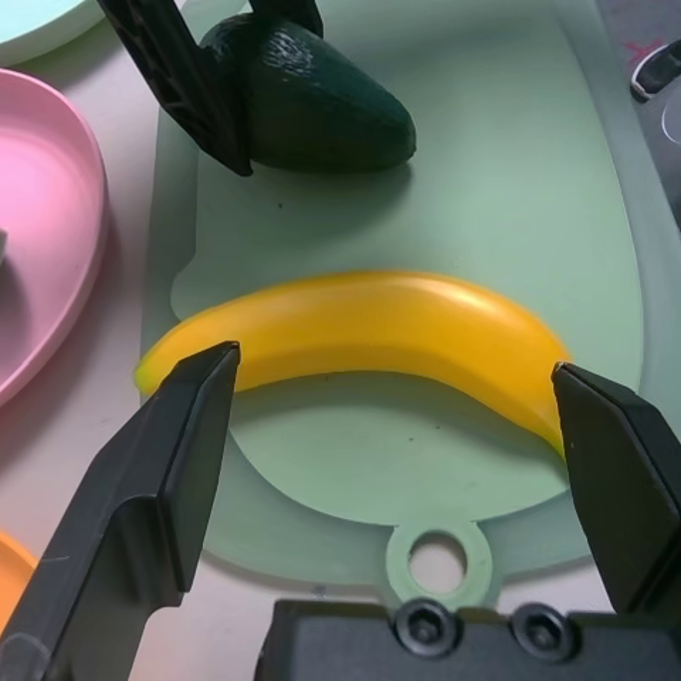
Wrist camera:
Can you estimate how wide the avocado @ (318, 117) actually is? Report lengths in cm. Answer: 5
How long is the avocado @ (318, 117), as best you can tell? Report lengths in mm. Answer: 82
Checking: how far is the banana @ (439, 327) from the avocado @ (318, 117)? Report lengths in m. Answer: 0.09
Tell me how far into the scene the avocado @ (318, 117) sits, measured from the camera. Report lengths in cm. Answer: 20
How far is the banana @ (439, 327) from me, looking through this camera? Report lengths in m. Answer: 0.17
